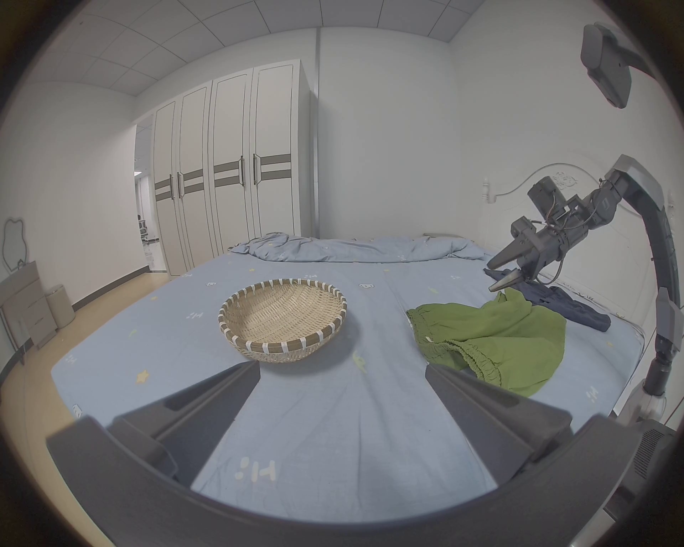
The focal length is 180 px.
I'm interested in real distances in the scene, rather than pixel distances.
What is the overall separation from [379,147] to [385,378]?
196.0cm

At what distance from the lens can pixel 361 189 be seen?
1.76m

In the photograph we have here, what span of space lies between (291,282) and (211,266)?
2.169 ft

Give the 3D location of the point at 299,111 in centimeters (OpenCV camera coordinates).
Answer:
(-33.9, -123.0, 110.4)

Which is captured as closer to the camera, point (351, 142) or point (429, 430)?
point (429, 430)

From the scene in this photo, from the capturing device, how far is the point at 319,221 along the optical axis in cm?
186.8

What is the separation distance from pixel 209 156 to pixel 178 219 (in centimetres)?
65.6

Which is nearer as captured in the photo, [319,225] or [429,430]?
[429,430]

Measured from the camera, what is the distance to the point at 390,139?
156.0 cm

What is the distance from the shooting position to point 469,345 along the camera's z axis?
27.8cm

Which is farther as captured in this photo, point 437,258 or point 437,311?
point 437,258

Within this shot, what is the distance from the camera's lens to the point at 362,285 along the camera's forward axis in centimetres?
64.6

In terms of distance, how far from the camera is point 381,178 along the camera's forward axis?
1.71 m

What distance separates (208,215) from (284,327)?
149.7 cm

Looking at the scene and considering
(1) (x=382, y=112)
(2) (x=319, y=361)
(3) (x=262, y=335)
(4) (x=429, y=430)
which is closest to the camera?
(4) (x=429, y=430)

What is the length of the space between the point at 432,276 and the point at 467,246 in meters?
0.53

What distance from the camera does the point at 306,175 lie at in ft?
4.94

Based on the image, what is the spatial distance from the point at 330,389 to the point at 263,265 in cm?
71.9

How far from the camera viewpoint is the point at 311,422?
0.702 feet

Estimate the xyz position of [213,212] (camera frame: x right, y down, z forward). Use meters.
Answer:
(-1.101, -0.512, 1.313)

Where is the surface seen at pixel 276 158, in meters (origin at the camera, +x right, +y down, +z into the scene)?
(-0.497, -0.853, 1.191)

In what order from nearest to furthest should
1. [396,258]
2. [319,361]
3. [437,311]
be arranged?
[319,361], [437,311], [396,258]

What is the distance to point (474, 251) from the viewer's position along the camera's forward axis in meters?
0.99
